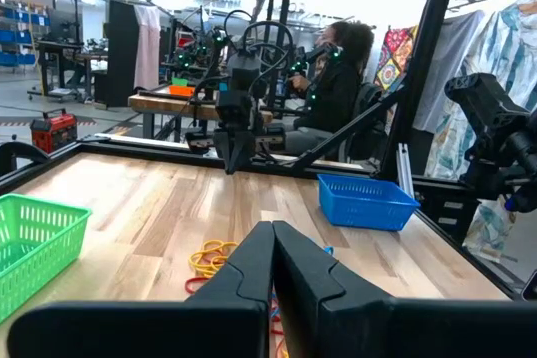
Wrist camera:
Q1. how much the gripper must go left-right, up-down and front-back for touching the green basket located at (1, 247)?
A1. The fingertips need to go 295 mm to the left, 146 mm down and 227 mm forward.

